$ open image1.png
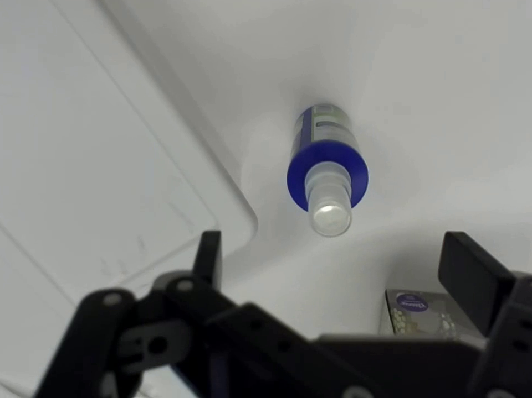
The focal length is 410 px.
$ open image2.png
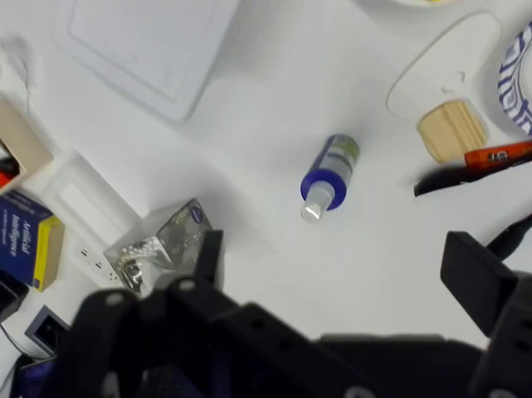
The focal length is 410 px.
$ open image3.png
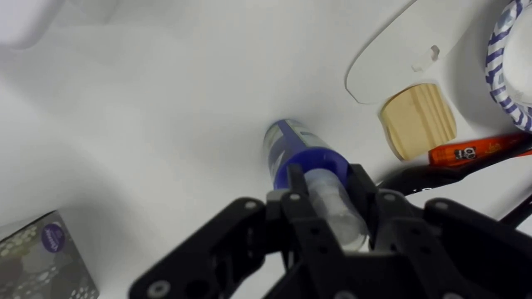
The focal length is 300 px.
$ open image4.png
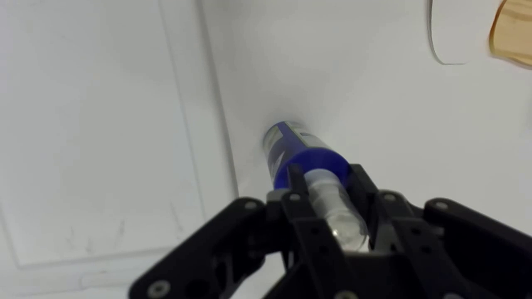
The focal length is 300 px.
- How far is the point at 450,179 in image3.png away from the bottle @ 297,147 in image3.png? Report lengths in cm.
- 19.6 cm
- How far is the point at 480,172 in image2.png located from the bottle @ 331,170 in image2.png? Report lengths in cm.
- 20.0 cm or so.
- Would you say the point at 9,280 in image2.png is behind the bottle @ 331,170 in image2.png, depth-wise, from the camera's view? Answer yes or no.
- yes
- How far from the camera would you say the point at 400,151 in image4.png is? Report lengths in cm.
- About 31.6 cm.
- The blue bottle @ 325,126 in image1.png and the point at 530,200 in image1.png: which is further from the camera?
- The point at 530,200 in image1.png is further.
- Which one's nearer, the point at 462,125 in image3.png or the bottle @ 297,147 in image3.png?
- The bottle @ 297,147 in image3.png is nearer.
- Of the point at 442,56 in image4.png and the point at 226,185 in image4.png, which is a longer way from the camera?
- I think the point at 442,56 in image4.png.
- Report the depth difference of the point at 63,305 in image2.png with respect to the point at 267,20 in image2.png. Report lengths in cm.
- by 38.0 cm
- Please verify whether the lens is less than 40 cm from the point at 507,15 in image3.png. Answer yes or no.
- yes
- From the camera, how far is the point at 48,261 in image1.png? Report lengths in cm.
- Its depth is about 32.8 cm.
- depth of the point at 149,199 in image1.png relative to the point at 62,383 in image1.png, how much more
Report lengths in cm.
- 22.3 cm farther.
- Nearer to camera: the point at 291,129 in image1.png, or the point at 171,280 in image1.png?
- That's the point at 171,280 in image1.png.
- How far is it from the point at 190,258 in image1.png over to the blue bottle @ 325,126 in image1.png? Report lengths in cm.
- ~14.5 cm
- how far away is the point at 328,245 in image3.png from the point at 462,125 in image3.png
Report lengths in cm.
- 30.5 cm
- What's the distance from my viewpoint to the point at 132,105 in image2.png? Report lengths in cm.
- It's roughly 63.9 cm from the lens.
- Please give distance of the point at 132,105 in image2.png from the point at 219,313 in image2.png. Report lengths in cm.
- About 60.4 cm, straight-line.
